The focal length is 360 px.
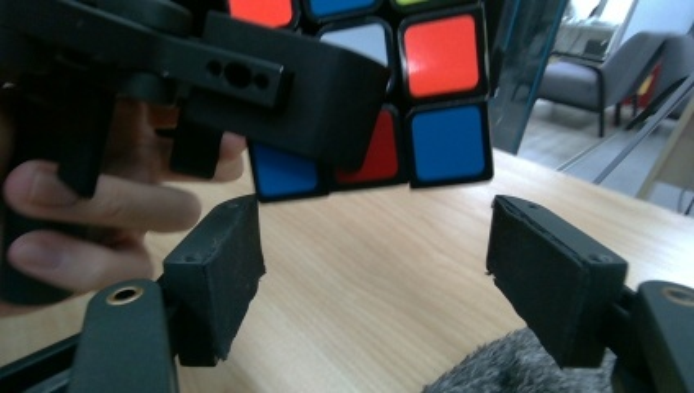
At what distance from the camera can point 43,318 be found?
0.709 ft

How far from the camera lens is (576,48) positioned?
3.650 m

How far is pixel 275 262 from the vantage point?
0.900 feet

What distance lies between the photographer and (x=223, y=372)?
0.634 feet

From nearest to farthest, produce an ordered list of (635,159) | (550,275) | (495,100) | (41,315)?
(550,275), (41,315), (495,100), (635,159)

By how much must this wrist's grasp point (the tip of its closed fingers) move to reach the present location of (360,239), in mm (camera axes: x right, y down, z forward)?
(4, 31, 194)

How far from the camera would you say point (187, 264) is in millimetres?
79

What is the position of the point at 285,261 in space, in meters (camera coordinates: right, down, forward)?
(-0.047, 0.050, 0.276)

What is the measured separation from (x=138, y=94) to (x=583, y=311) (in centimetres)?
10.2

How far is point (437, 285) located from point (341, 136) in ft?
0.750

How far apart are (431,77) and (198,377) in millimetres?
197

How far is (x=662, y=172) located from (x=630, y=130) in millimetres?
2022

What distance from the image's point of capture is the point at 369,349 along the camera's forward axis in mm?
213

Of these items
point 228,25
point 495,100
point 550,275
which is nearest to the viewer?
point 228,25

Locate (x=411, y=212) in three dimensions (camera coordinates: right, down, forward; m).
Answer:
(0.065, 0.016, 0.354)

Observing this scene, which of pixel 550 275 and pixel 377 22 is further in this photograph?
pixel 550 275

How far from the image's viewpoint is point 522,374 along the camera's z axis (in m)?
0.163

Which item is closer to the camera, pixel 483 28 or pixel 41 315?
pixel 483 28

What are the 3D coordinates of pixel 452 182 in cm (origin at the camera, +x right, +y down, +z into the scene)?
(2.0, -0.3, 6.6)

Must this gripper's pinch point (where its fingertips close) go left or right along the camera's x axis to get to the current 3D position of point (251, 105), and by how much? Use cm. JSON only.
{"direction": "left", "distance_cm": 2.5}

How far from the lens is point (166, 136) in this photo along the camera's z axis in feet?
0.425

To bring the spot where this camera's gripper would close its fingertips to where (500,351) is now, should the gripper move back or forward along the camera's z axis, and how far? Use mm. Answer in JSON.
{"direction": "forward", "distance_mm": 76}

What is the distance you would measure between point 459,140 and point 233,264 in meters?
0.065

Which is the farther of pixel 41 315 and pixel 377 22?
pixel 41 315

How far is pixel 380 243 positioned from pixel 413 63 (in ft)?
0.825

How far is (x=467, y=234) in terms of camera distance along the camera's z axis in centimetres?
32.5

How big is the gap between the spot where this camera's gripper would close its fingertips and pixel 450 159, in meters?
0.050
